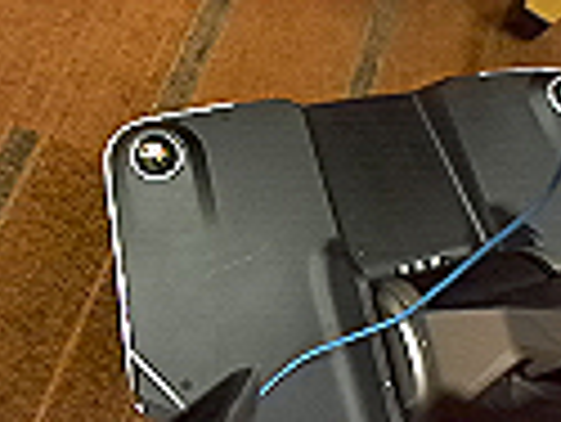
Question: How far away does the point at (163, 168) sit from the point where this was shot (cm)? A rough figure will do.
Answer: 45 centimeters or so.

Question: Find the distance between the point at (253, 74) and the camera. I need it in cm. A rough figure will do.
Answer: It's roughly 78 centimeters from the lens.

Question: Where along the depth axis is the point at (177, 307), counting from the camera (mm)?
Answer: That's 418 millimeters.

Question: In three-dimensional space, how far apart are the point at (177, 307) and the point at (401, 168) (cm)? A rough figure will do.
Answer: I get 31 centimeters.

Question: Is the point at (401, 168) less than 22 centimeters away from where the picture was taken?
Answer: No.

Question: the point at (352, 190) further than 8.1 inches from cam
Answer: Yes.

